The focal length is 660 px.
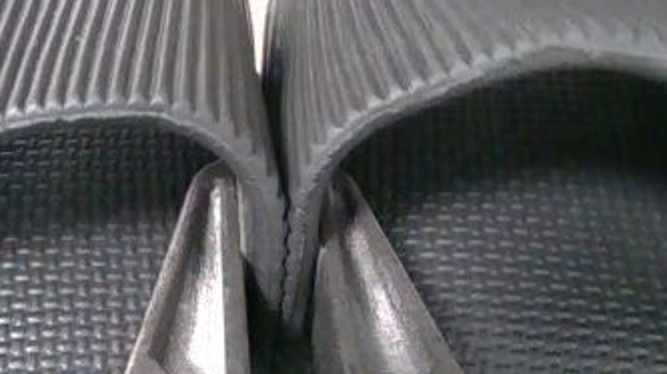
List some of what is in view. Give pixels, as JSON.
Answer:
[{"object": "black slippers", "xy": [69, 93]}]

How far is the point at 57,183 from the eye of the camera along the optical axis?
0.528 feet

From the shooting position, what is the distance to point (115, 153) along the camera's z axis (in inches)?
6.51

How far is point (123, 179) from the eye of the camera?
0.165 metres

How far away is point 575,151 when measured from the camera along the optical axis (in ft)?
0.621

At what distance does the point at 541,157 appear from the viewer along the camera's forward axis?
19.0cm
